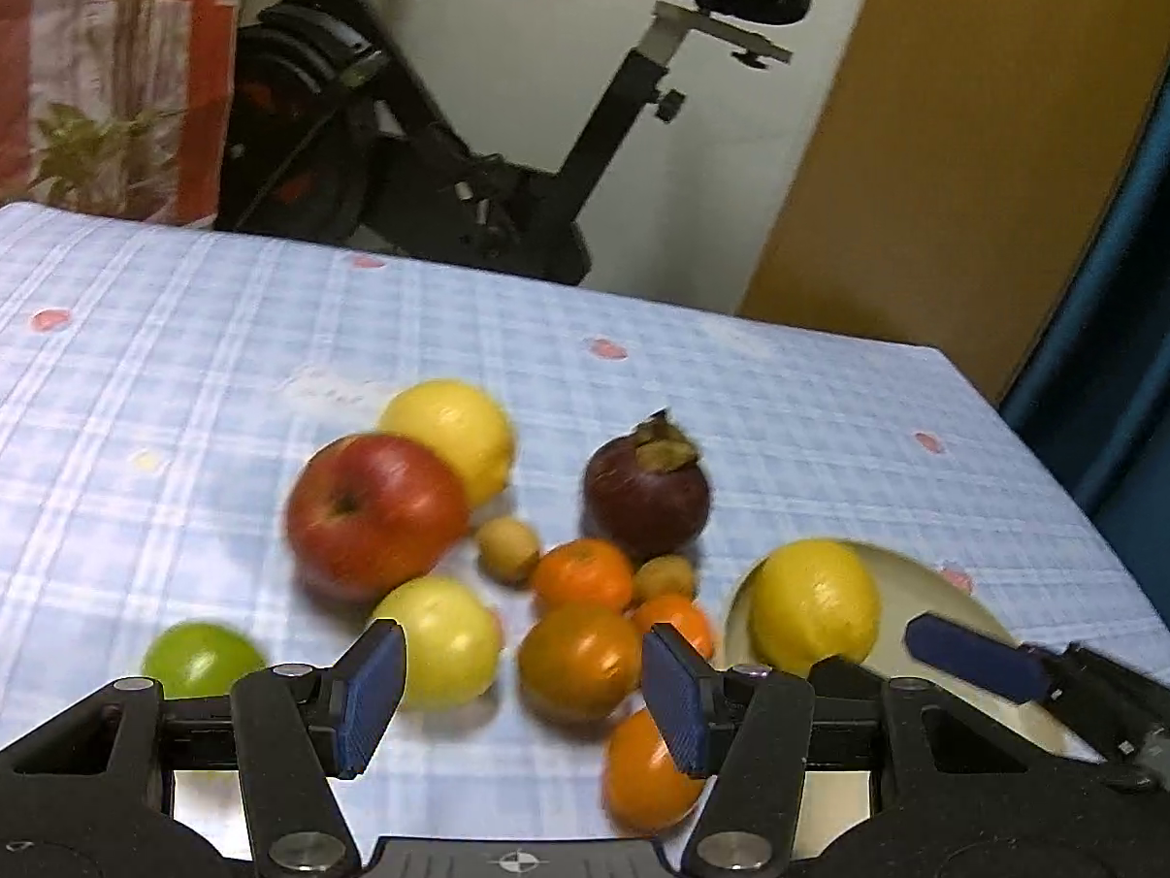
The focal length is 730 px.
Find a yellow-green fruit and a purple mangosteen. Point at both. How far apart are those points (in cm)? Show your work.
Yellow-green fruit: at (443, 638), depth ≈ 20.6 cm
Purple mangosteen: at (649, 489), depth ≈ 28.0 cm
Offset across the image ≈ 8.3 cm
Depth offset = 28.0 − 20.6 = 7.4 cm
Total distance = √(offset across the image² + depth offset²) = √(8.3² + 7.4²) = 11.1 cm
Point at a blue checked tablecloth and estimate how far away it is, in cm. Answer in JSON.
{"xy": [48, 431], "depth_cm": 27.6}
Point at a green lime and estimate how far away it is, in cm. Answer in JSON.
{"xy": [200, 660], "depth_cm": 17.5}
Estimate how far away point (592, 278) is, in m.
1.298
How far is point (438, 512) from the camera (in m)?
0.229
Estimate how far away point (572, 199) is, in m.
0.983
